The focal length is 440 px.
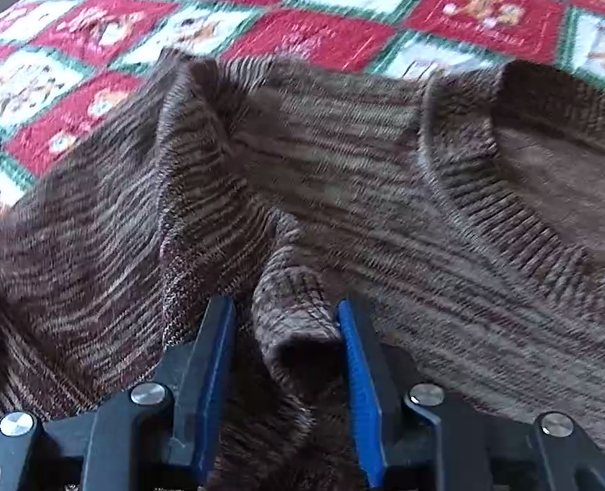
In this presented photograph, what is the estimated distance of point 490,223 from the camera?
15.2cm

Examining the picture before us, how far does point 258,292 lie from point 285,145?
7.4 centimetres

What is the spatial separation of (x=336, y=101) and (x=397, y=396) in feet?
0.499

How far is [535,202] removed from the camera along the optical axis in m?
0.154

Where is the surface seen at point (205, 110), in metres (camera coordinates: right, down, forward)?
(-0.042, -0.058, 0.181)

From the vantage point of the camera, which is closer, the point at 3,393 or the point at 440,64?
the point at 3,393

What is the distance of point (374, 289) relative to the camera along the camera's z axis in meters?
0.144

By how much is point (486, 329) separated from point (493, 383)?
0.060ft

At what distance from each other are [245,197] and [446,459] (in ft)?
0.399

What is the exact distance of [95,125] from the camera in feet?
0.776

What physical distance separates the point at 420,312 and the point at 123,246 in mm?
114

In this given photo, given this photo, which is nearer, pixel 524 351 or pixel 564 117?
pixel 524 351

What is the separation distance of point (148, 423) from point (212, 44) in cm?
25.6

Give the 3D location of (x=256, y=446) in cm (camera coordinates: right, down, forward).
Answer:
(-1.2, 5.8, 11.6)

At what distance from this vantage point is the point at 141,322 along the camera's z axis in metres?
0.148

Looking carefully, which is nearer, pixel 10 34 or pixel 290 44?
pixel 290 44

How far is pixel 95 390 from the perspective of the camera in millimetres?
134

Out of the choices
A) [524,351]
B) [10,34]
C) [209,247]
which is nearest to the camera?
[524,351]

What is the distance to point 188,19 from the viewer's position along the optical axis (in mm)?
297

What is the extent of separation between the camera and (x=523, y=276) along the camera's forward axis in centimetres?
13.9

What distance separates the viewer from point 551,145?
16.9 centimetres

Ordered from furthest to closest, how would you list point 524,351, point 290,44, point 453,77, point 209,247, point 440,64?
1. point 290,44
2. point 440,64
3. point 453,77
4. point 209,247
5. point 524,351

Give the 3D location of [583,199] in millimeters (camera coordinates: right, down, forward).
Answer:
(114, -15, 151)
